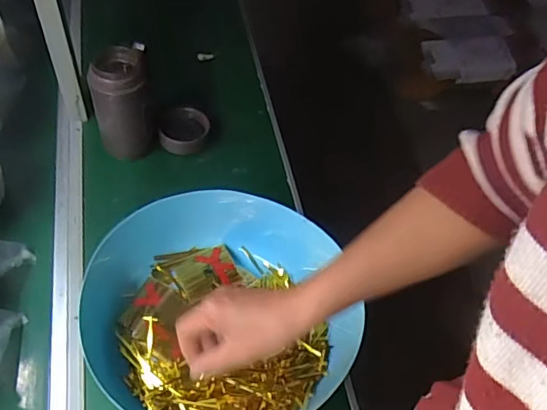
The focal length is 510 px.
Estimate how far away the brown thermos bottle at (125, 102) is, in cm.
81.2
